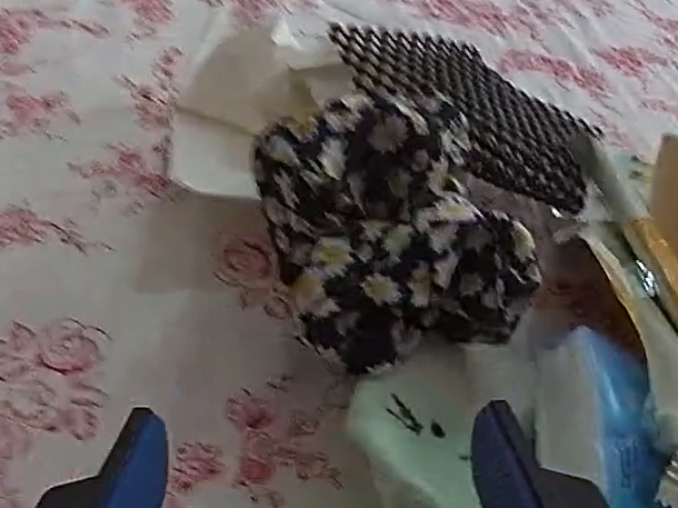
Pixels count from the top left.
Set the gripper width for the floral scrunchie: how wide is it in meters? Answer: 0.051
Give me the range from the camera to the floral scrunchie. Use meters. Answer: 0.154
